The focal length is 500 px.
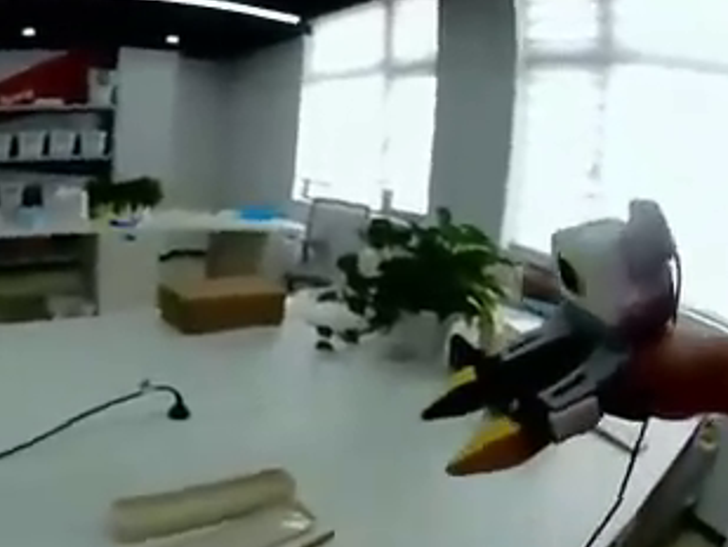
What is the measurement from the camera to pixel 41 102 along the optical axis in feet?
15.878

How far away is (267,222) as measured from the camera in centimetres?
413.0

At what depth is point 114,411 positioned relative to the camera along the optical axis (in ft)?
2.395

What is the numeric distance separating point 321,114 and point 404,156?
133.1cm

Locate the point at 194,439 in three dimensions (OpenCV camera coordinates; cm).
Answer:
(-25.5, 25.2, 69.8)

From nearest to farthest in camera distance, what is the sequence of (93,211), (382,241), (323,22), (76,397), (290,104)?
(76,397) → (382,241) → (93,211) → (323,22) → (290,104)

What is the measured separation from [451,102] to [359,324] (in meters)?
2.618

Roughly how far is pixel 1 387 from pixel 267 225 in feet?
10.840

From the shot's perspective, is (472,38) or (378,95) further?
(378,95)

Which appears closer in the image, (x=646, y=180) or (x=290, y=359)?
(x=290, y=359)

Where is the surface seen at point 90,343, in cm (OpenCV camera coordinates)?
(-61.4, 14.7, 100.0)

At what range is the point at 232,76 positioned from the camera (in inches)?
249.26

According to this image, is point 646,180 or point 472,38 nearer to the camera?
point 646,180

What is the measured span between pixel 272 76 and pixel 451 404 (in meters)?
5.832

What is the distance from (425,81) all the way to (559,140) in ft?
4.392

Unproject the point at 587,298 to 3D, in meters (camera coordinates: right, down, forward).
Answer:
(0.138, 0.010, 0.285)

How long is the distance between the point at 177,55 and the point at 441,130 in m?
4.257

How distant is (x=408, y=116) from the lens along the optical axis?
3914 mm

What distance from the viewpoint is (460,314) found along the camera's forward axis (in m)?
1.205

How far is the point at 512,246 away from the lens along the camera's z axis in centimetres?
312.5

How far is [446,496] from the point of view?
2.172 feet

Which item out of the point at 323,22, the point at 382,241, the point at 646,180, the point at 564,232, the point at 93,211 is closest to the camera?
the point at 564,232

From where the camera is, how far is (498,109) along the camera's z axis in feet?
10.047
